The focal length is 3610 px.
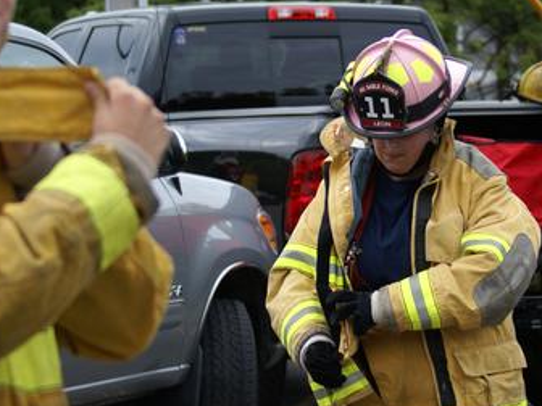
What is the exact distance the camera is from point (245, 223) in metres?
15.5

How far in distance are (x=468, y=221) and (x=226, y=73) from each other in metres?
11.6

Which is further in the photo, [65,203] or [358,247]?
[358,247]

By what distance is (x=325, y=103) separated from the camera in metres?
20.3

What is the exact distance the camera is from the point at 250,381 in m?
14.6

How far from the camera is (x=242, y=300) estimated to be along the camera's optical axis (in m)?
15.7

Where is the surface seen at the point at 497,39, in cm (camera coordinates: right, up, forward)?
(369, 267, 5864)

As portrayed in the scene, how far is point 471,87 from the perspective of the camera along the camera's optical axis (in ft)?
180

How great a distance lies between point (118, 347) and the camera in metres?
5.57

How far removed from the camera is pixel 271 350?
16874 millimetres

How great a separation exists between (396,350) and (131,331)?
3275 millimetres

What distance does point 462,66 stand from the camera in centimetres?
927

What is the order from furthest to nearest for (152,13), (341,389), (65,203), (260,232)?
1. (152,13)
2. (260,232)
3. (341,389)
4. (65,203)

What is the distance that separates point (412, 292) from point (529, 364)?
10.5 m

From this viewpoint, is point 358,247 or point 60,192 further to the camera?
point 358,247

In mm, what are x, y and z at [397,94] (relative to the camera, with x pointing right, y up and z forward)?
(303, 261, 8627)

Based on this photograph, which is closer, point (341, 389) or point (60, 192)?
point (60, 192)

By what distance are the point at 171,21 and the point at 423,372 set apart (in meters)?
11.5

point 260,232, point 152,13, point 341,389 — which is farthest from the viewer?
point 152,13

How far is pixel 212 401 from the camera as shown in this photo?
14.5 metres

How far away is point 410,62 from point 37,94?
3.71 metres

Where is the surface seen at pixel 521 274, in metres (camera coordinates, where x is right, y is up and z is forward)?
(0.61, -0.17, 8.72)

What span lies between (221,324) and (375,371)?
607 cm
